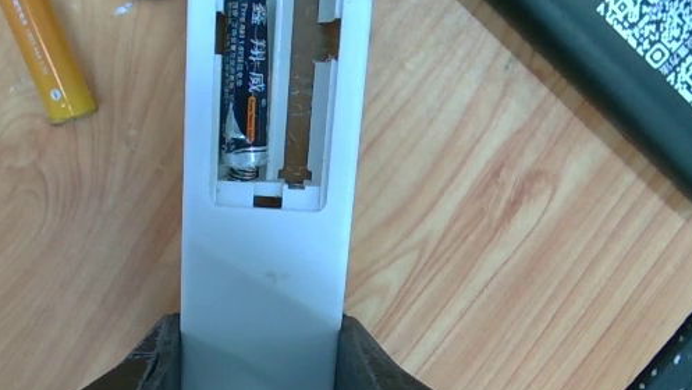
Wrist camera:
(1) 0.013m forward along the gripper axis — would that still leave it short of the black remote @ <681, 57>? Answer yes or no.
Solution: Yes
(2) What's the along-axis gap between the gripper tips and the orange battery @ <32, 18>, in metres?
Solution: Around 0.038m
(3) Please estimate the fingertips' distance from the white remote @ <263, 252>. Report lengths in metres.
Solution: Around 0.030m
